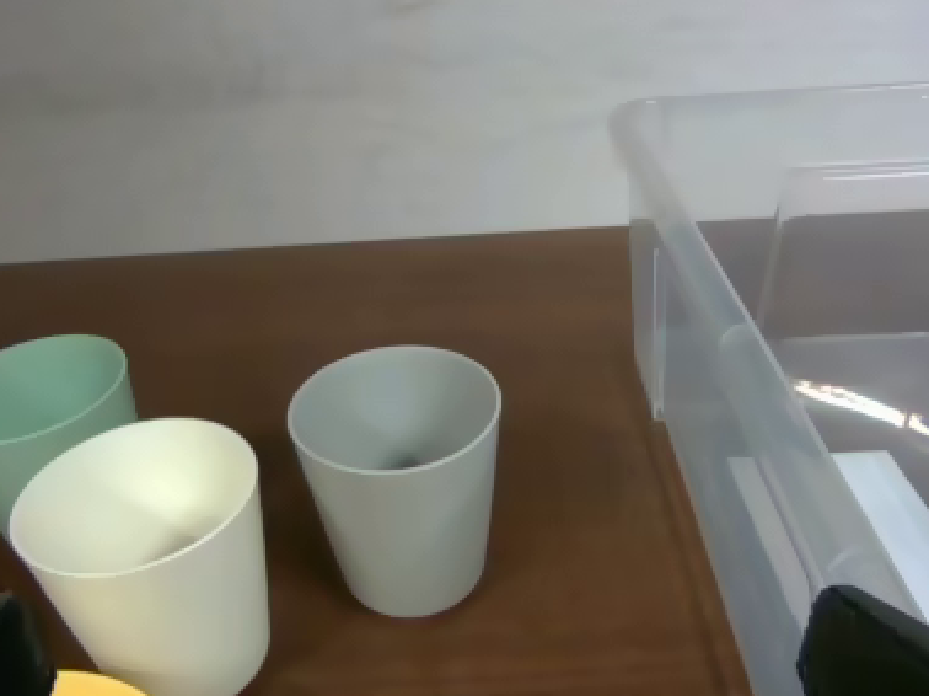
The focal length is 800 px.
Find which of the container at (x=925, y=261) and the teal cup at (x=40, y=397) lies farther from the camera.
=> the container
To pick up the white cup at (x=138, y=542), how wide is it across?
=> 0.066 m
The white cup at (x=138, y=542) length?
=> 0.101 m
